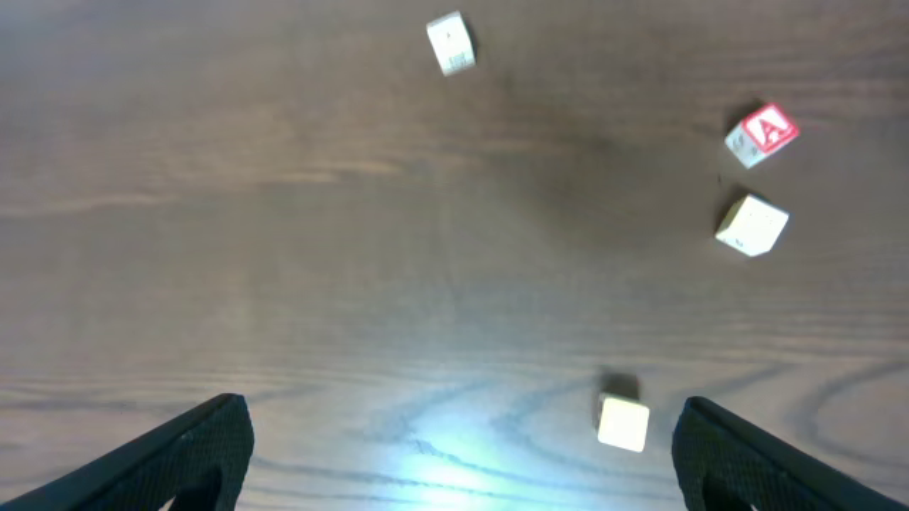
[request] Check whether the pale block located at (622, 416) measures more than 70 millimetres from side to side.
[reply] No
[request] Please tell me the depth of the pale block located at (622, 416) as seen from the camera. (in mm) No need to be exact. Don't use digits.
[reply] Three hundred nineteen millimetres
